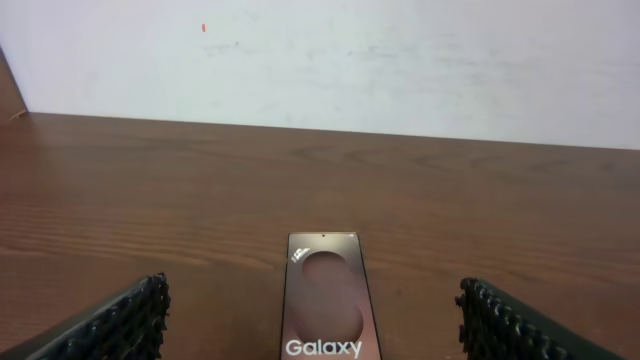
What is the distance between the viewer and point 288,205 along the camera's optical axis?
41.0cm

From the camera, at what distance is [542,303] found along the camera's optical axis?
30.4cm

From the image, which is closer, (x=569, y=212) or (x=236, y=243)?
(x=236, y=243)

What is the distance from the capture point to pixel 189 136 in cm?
56.3

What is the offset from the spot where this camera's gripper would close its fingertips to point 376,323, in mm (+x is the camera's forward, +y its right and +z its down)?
(181, 47, 88)

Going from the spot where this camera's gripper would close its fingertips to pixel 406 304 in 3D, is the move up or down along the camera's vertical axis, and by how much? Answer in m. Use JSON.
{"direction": "down", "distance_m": 0.079}

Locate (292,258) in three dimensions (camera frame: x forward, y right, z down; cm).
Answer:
(32.2, -3.0, 7.7)

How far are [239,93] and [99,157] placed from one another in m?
0.243

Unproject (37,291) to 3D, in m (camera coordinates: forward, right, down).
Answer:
(0.280, -0.248, 0.097)

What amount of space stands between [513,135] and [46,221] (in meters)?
0.744

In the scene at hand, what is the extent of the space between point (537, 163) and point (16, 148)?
0.838 meters

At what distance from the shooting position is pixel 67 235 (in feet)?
1.110

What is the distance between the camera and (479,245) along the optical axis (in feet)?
1.207

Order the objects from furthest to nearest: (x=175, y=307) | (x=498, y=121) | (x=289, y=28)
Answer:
(x=498, y=121)
(x=289, y=28)
(x=175, y=307)

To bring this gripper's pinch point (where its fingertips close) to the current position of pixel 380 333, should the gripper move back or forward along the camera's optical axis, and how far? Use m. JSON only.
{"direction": "forward", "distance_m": 0.173}

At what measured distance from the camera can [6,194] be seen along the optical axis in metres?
0.390

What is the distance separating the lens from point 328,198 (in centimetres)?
42.9

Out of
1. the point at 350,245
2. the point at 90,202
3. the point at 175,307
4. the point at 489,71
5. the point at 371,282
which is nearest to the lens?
the point at 175,307

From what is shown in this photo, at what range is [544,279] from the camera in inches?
12.99

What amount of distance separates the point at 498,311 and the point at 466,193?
1.366 feet

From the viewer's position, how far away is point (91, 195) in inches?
15.72

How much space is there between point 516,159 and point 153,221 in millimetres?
577

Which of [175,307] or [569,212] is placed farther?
[569,212]

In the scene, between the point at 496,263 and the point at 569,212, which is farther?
the point at 569,212

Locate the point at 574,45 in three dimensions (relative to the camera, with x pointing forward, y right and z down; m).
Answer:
(0.548, 0.429, -0.230)

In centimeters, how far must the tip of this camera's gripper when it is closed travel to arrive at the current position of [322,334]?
18.3

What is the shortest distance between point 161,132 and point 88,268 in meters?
0.317
